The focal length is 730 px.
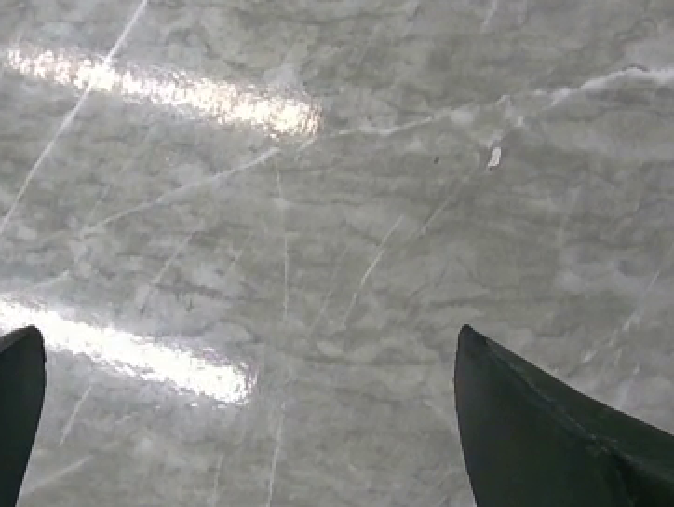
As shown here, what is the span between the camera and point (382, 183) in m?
0.286

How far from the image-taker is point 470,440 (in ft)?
0.459

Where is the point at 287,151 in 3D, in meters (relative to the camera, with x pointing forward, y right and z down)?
(0.292, -0.020, -0.040)

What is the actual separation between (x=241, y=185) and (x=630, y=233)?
147 millimetres

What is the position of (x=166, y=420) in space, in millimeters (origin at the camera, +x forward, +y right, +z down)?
(302, -72, 70)

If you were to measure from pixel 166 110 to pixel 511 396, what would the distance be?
0.733 ft

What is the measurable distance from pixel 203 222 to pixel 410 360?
0.326 ft

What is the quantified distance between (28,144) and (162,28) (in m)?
0.078

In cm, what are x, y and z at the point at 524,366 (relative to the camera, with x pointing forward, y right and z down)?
(12.6, 3.1, 1.9)

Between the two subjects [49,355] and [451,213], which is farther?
[49,355]

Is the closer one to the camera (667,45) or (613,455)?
(613,455)

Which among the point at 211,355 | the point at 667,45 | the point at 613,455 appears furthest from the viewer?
the point at 211,355

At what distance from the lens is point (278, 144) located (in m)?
0.292

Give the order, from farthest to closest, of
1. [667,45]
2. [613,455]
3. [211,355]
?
[211,355], [667,45], [613,455]

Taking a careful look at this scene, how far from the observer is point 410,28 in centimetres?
28.3

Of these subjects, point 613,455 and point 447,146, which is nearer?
point 613,455

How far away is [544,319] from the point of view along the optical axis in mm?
277

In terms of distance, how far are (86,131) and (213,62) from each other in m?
0.063

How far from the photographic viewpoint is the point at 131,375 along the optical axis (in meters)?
0.305

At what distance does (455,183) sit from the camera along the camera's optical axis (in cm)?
28.1

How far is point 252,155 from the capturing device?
0.294m

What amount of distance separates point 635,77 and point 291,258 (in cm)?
14.2

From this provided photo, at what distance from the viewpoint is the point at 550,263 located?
276mm
